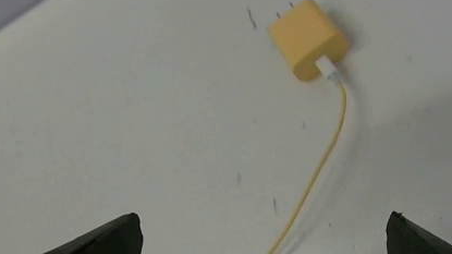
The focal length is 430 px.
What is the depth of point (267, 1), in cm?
35.2
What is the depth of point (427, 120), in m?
0.277
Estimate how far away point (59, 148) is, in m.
0.404
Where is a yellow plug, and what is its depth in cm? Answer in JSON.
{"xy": [305, 36], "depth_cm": 29.9}
